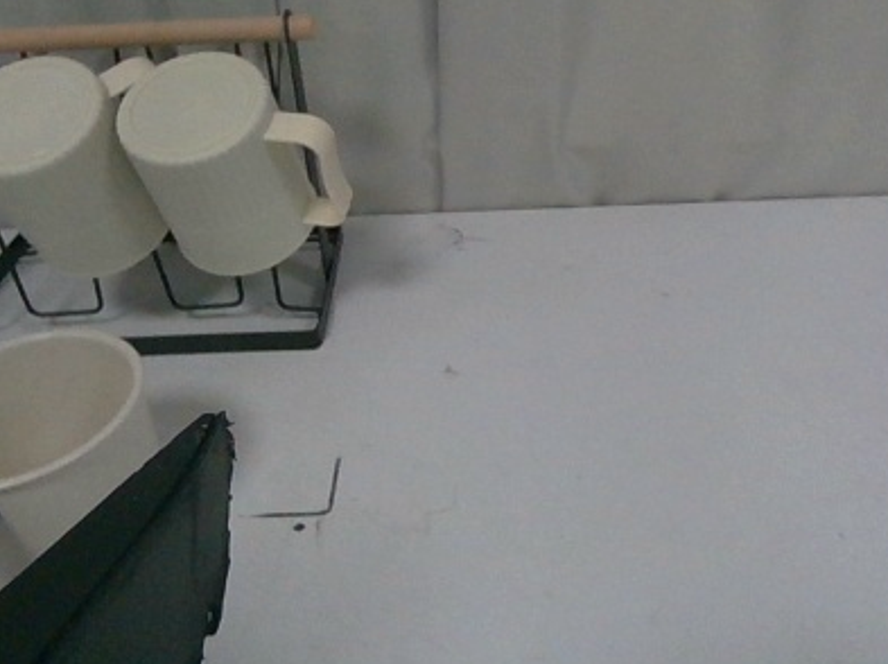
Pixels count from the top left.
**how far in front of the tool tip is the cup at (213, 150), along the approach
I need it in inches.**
Around 11.8 inches.

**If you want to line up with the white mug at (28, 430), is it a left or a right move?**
Left.

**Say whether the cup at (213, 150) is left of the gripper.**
Yes.

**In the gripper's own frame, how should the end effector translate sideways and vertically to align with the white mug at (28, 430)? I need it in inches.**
Left: 8.5 inches; down: 8.5 inches.

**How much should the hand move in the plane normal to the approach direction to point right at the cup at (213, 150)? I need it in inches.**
Left: 5.4 inches; down: 4.4 inches.

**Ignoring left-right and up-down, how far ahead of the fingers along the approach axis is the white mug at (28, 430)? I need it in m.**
Around 0.224 meters.

